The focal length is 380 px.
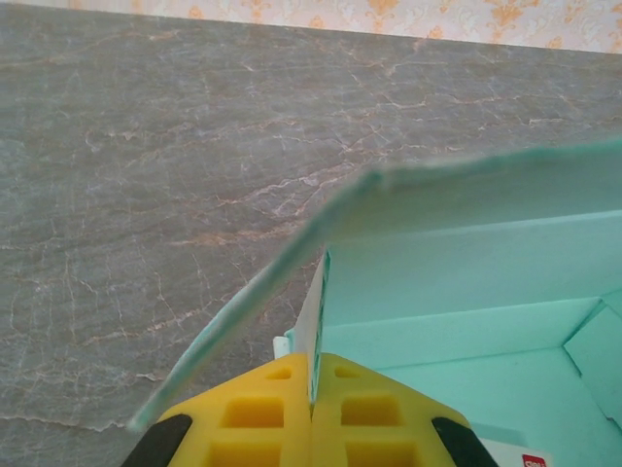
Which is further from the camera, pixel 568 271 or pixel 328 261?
pixel 568 271

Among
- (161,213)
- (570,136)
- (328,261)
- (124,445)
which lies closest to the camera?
(328,261)

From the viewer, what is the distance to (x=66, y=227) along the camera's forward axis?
0.762 ft

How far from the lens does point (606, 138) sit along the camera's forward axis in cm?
31.6

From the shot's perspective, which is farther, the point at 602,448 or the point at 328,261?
the point at 602,448

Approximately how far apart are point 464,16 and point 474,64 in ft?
0.268

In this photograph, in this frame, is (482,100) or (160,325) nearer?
(160,325)

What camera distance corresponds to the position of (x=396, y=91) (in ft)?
1.156

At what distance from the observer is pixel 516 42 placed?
45.2 centimetres

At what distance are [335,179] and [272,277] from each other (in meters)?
0.096

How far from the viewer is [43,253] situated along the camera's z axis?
219 millimetres

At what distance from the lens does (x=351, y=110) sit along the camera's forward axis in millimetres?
329

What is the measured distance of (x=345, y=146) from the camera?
0.297 meters

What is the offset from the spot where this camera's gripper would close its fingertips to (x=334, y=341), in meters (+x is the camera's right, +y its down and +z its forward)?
(0.010, 0.009, 0.062)

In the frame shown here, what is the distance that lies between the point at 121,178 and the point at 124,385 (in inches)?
5.69

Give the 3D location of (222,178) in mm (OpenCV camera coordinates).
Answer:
(-59, -39, 267)

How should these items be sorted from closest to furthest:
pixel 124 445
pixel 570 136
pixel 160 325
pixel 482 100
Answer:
pixel 124 445 < pixel 160 325 < pixel 570 136 < pixel 482 100

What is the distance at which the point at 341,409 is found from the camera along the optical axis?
0.226 feet

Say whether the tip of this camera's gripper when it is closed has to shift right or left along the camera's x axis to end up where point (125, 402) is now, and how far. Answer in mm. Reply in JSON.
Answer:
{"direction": "left", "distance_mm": 83}

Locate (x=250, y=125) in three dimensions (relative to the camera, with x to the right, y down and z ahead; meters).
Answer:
(-0.045, -0.088, 0.308)

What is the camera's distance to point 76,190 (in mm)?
252

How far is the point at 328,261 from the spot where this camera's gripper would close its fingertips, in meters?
0.030

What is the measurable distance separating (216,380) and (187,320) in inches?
1.43

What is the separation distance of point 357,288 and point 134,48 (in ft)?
1.236

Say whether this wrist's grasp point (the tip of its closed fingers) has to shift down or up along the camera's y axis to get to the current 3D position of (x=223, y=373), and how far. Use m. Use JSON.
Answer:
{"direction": "down", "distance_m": 0.032}

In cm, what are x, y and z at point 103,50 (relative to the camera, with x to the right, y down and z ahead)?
(-19.9, -18.1, 37.2)

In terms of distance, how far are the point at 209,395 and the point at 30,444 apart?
5.65 inches
